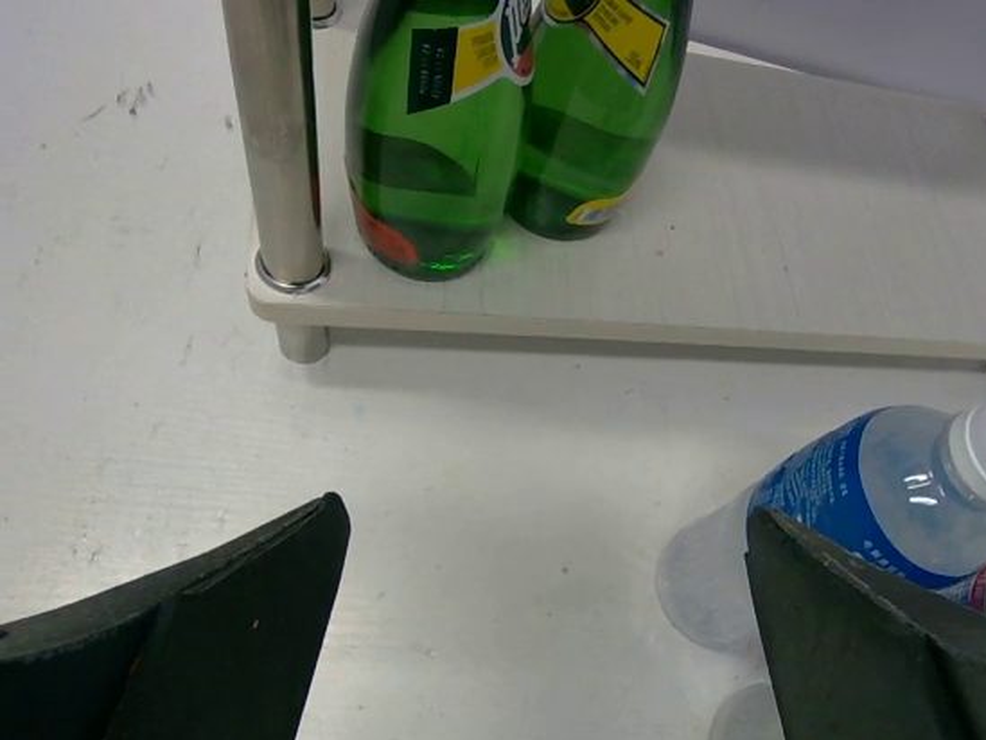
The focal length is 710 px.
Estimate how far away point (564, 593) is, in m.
0.345
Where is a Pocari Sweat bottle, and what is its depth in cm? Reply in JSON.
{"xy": [916, 489], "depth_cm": 21.0}
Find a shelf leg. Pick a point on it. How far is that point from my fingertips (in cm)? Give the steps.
Where the fingertips would meet: at (544, 519), depth ≈ 14.9 cm
Shelf leg: at (306, 345), depth ≈ 34.2 cm
Ahead = object depth - fingertip depth = 34.2 - 14.9 = 19.3 cm
Right of the fingertips ≈ -12.4 cm
Down from the fingertips ≈ -6.2 cm
Distance = sqrt(ahead^2 + right^2 + down^2) = sqrt(19.3^2 + (-12.4)^2 + (-6.2)^2) = 23.8 cm
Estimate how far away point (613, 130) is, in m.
0.280
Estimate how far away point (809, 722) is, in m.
0.112
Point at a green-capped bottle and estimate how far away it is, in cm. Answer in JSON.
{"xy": [440, 67], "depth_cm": 21.8}
